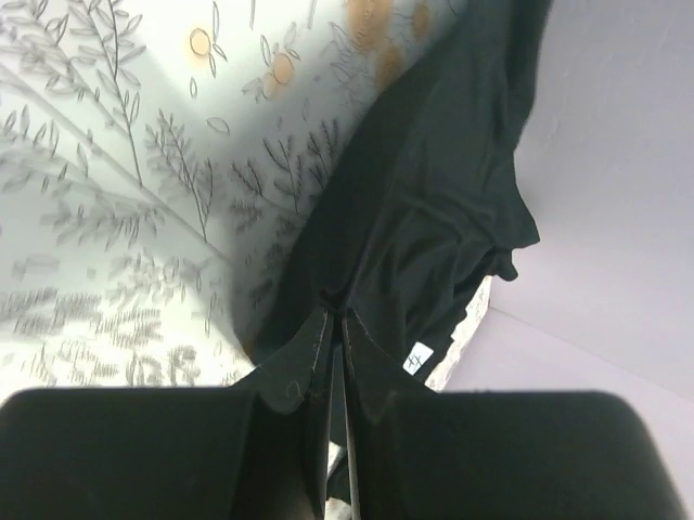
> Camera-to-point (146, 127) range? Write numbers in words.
fourteen centimetres
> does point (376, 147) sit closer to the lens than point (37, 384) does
nope
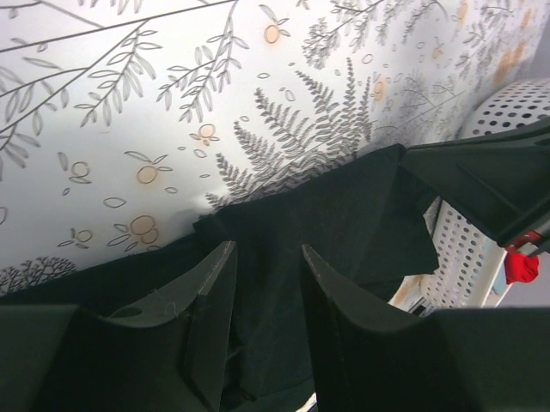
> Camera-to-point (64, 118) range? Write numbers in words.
twelve centimetres
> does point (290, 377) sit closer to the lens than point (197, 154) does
nope
